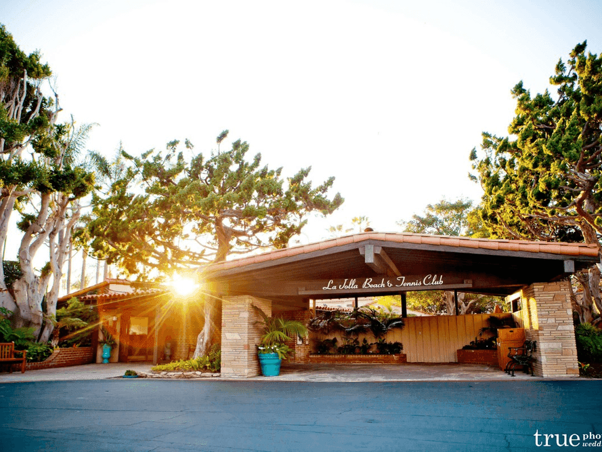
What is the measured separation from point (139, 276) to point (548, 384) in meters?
14.5

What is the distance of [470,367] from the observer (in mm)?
12933

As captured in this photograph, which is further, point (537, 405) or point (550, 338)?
point (550, 338)

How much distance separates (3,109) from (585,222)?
18894 millimetres

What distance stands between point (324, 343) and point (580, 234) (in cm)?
1058

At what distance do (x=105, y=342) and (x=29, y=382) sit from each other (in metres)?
7.13

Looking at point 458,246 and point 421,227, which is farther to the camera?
point 421,227

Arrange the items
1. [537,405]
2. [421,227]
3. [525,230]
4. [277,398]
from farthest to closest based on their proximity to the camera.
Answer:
[421,227], [525,230], [277,398], [537,405]

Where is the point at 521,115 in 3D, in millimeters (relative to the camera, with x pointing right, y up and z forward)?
(7166, 3579, 13546)

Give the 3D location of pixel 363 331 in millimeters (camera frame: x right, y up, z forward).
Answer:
(2618, -4379, 17503)

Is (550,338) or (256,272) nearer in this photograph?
(550,338)

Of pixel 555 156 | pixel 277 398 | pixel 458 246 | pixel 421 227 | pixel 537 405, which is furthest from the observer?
pixel 421 227

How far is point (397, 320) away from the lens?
17103mm

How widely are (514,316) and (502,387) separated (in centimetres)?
751

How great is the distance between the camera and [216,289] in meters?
11.9

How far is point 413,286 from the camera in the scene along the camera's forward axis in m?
11.2

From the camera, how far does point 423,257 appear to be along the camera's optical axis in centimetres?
1059

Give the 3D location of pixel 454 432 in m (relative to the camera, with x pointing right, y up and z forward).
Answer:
(1.73, -2.31, 4.71)

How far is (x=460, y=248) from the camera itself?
364 inches

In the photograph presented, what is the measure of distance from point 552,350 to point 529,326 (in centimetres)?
106

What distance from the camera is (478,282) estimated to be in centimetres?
1085

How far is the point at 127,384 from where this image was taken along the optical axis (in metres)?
10.8

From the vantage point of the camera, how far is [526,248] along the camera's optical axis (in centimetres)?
888
